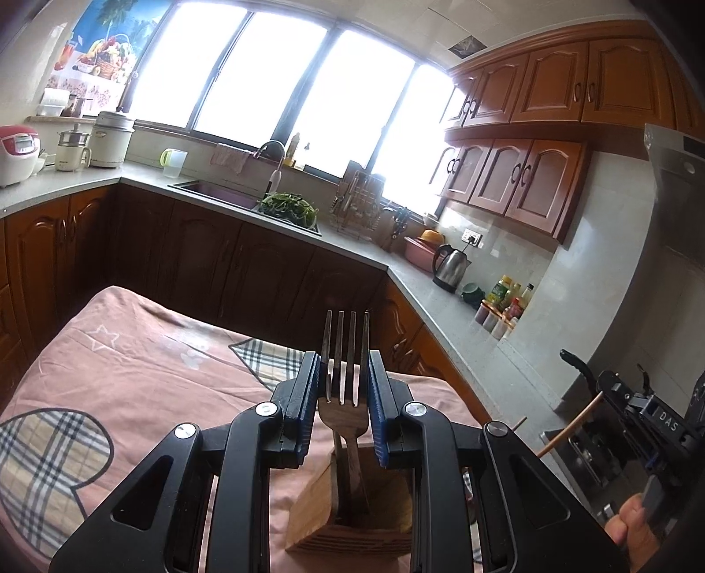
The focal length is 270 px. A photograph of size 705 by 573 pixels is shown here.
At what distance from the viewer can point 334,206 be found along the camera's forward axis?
151.7cm

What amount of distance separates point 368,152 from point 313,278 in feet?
3.595

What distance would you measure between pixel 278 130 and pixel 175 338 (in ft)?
5.514

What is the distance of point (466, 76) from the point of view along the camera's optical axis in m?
1.257

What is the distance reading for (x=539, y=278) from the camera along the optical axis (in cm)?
100.9

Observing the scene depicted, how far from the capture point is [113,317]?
1.125ft

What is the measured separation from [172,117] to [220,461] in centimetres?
220.6

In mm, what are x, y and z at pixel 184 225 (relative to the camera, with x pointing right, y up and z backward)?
(-709, 292, -1078)

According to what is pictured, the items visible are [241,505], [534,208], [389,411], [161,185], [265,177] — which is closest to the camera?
[241,505]

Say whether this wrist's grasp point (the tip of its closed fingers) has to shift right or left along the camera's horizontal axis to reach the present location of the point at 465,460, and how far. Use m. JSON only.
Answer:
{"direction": "right", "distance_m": 0.037}

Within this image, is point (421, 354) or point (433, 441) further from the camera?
point (421, 354)

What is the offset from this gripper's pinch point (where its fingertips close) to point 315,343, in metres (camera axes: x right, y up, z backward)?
(-0.126, -0.255, -1.305)

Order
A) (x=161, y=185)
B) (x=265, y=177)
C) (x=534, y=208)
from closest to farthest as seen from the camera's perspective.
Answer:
(x=534, y=208)
(x=161, y=185)
(x=265, y=177)

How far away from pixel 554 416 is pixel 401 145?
1.904m

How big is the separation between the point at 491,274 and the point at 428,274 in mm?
378

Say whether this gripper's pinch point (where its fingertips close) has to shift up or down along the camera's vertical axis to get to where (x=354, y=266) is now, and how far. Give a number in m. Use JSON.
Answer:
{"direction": "up", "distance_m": 0.140}

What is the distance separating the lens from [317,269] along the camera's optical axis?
1268mm

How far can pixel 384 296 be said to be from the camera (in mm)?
1240

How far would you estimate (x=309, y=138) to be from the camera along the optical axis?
166.5 centimetres

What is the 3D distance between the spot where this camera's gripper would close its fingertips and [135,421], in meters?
0.293

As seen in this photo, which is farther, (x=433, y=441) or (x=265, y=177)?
(x=265, y=177)

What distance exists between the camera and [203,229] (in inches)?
43.46

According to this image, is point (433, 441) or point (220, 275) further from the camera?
point (220, 275)

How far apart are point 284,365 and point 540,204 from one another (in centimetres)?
105.0

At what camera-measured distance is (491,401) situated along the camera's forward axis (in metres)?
0.522

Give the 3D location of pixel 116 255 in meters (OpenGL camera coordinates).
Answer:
(-1.155, 0.173, -1.054)

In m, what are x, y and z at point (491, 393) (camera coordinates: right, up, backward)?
(0.367, -0.252, -0.548)
